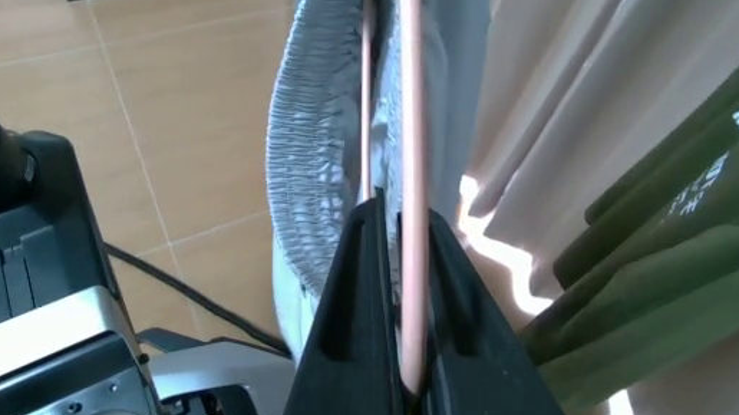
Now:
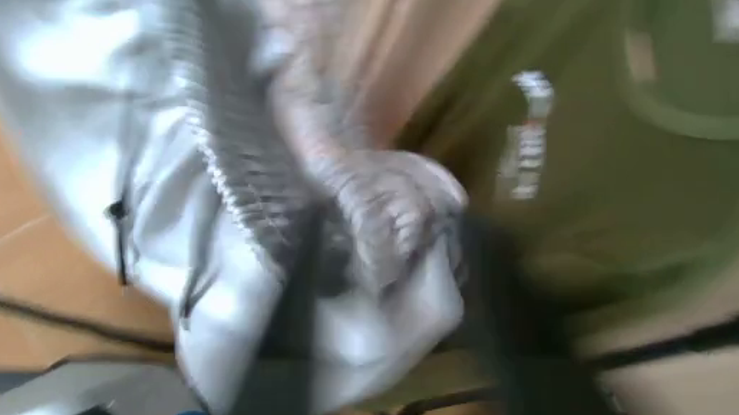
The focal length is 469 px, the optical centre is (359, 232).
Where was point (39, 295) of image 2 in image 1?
[211, 286]
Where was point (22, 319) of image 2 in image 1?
[194, 304]
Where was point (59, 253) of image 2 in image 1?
[234, 255]
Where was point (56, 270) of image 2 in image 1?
[229, 269]
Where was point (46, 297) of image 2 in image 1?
[216, 290]
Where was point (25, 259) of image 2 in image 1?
[208, 255]
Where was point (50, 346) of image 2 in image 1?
[210, 332]
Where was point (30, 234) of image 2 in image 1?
[217, 236]
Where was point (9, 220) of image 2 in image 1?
[204, 221]
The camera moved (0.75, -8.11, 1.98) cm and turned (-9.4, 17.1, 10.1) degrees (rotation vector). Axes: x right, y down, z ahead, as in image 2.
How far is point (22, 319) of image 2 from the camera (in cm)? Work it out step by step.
In image 1: (194, 304)
Lens distortion: small
With the camera's turn undone = (194, 304) rotated by (9.4, -17.1, -10.1) degrees = (30, 277)
Shift in y = 277 - 319 = -42 px
Pixels from centre = 277 - 232 = 45 px
Depth = (focal length × move down - pixels from centre × move ahead) / shift = (469 × (-8.11) - 45 × 1.98) / (-42) = (-3803.59 - 89.1) / (-42) = -3892.69 / (-42) = 92.7 cm
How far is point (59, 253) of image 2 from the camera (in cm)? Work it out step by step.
In image 1: (234, 255)
Lens distortion: small
With the camera's turn undone = (234, 255) rotated by (9.4, -17.1, -10.1) degrees = (66, 214)
Shift in y = 214 - 253 = -39 px
Pixels from centre = 214 - 232 = -18 px
Depth = (focal length × move down - pixels from centre × move ahead) / shift = (469 × (-8.11) - (-18) × 1.98) / (-39) = (-3803.59 - (-35.64)) / (-39) = -3767.95 / (-39) = 96.6 cm
